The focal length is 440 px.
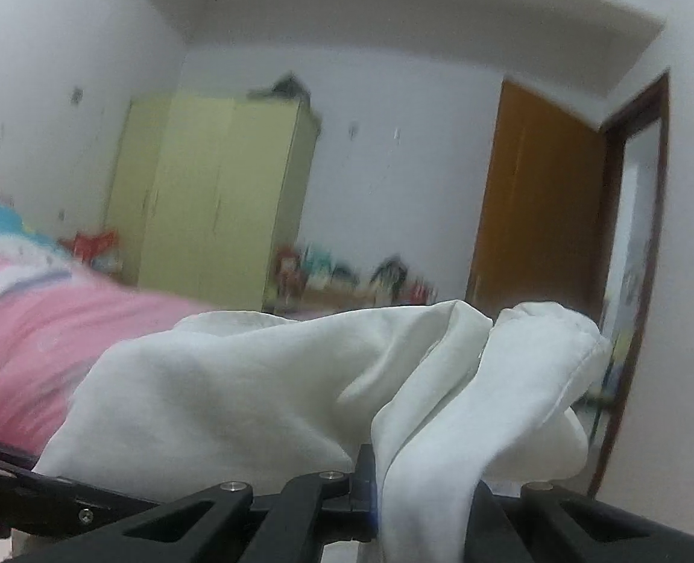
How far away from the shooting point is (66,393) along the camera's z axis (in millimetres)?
556

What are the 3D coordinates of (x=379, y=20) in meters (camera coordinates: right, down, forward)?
(0.154, -1.582, 2.372)

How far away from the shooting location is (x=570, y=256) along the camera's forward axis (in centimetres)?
207.7

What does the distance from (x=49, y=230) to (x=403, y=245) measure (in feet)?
5.96

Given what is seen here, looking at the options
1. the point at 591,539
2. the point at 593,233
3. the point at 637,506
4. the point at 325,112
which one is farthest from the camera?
the point at 325,112

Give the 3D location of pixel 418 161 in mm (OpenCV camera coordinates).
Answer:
(370, -657, 2353)

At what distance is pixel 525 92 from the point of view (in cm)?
193.9

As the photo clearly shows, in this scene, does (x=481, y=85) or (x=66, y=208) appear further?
(x=481, y=85)

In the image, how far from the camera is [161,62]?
7.824ft

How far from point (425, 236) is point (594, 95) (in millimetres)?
1325

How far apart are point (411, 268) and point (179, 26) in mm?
2164

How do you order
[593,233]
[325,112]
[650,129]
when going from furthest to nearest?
[325,112]
[593,233]
[650,129]

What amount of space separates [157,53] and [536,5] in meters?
2.10

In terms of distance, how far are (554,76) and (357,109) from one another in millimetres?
1145

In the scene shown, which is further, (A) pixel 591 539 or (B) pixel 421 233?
(B) pixel 421 233

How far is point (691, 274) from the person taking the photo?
109.0cm

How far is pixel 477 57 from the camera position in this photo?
2284mm

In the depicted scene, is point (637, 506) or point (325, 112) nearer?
point (637, 506)

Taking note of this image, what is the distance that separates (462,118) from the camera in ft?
7.56

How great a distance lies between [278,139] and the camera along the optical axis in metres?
2.10

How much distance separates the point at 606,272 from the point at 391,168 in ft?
4.14

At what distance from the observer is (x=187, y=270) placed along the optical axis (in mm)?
2132

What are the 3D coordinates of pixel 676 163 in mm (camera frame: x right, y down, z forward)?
(1149, -476, 1260)
